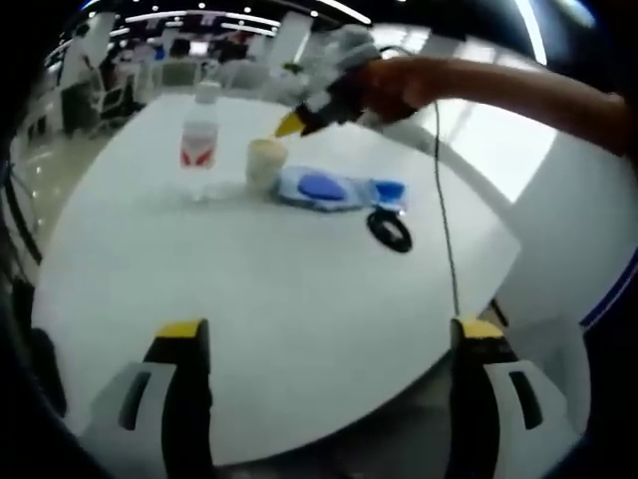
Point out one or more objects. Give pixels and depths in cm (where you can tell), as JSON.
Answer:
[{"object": "round white table", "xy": [249, 289], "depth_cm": 22.4}, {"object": "clear water bottle", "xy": [197, 145]}, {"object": "pale paper cup", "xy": [265, 162], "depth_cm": 30.6}, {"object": "black ring", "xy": [388, 229]}, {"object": "thin black cable", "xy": [446, 229]}]

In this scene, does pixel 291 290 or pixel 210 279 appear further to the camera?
pixel 291 290

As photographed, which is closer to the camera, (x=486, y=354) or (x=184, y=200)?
(x=486, y=354)

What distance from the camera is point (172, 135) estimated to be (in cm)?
37.8

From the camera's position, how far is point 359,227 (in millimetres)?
400

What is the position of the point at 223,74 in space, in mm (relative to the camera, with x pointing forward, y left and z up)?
(1448, 1019, 1577)

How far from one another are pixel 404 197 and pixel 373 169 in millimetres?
176

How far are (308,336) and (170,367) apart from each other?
0.151m

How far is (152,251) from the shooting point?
0.629ft

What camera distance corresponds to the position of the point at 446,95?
0.596ft

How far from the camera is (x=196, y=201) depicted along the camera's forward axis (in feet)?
0.915

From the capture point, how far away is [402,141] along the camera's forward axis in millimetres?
1581

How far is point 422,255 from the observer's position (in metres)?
0.422

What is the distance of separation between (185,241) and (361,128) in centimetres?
124.8

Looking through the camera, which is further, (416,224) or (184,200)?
(416,224)

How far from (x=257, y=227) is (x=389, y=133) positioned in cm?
150.5

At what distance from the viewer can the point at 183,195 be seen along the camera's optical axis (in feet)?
0.903

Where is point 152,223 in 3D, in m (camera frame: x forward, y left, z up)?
(0.216, 0.240, 0.016)
